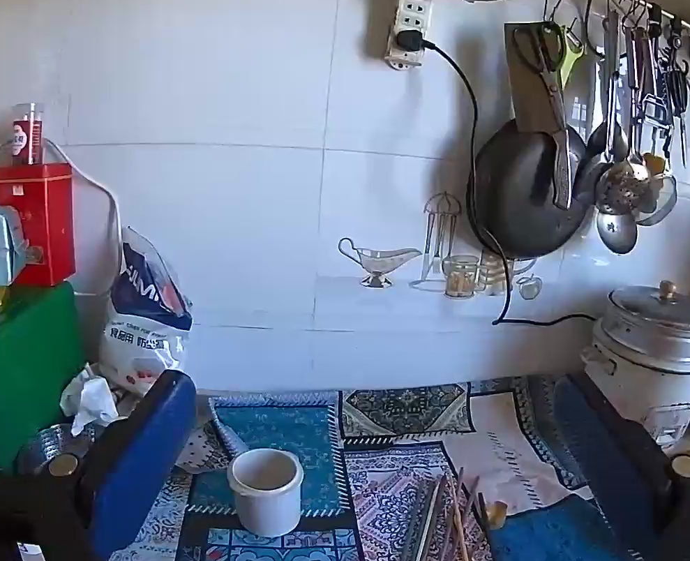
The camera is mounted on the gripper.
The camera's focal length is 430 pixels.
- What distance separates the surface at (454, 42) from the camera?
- ~22.8 inches
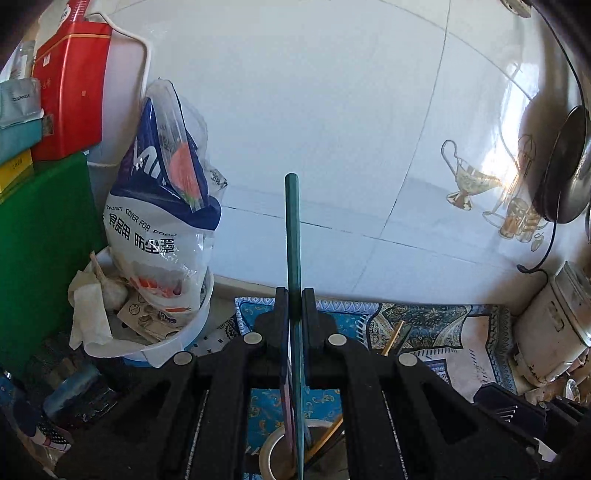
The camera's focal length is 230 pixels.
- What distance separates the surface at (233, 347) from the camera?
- ~2.8 inches
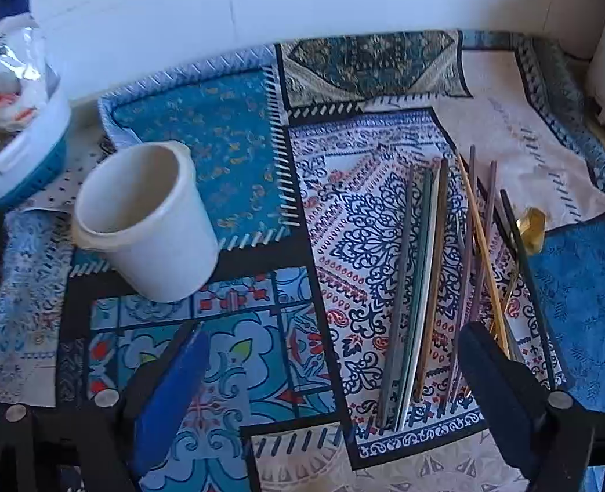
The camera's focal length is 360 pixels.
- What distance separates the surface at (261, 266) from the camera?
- ~11.0 inches
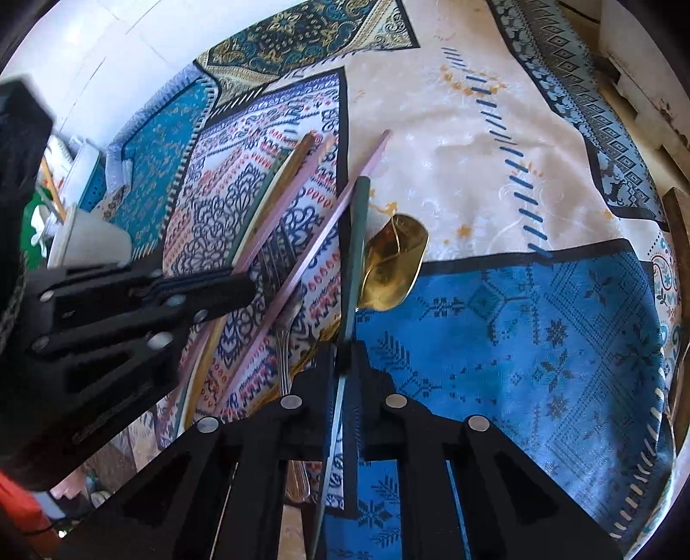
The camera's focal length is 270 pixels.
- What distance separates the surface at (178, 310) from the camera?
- ~3.5 inches
